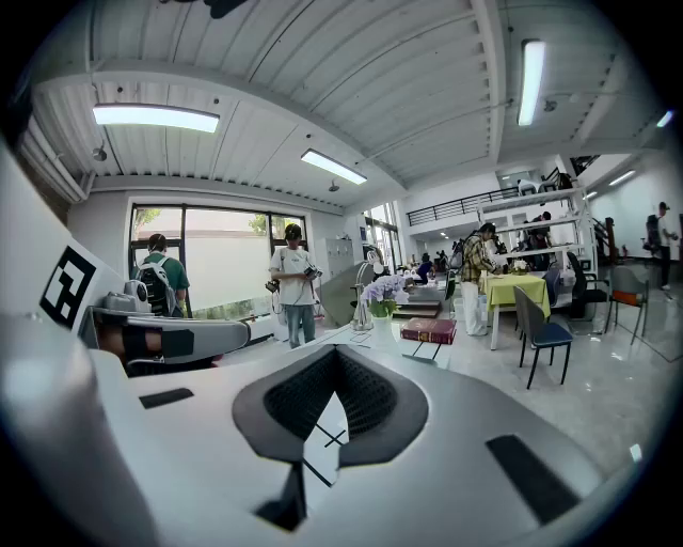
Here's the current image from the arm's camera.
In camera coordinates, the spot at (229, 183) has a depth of 7.8 feet.
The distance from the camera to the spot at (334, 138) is 5.4 feet.
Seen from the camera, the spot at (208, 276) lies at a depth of 8.1 feet.
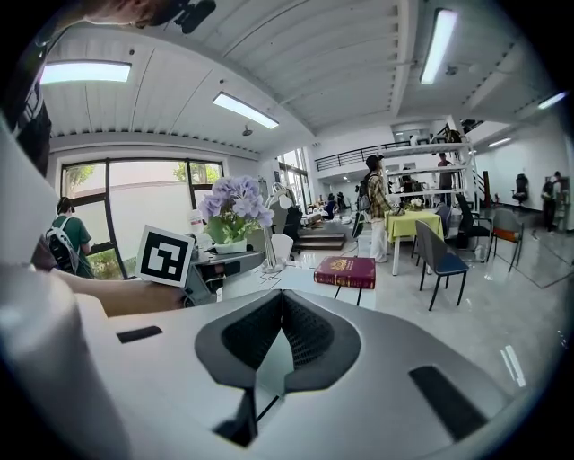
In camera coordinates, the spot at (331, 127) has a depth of 8.8 feet.
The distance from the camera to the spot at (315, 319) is 0.2 feet.
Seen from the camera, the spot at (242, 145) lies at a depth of 10.4 feet.
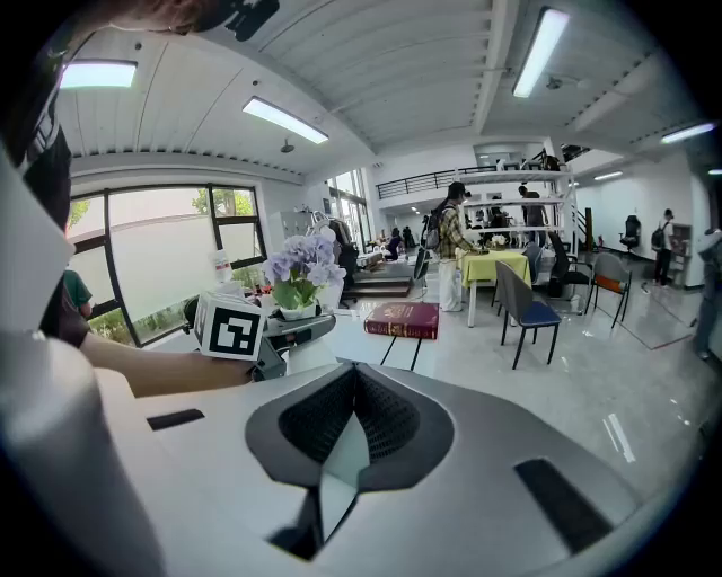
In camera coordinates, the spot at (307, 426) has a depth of 0.2 feet.
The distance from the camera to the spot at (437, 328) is 1.5 feet.
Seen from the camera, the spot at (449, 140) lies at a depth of 7.3 feet.
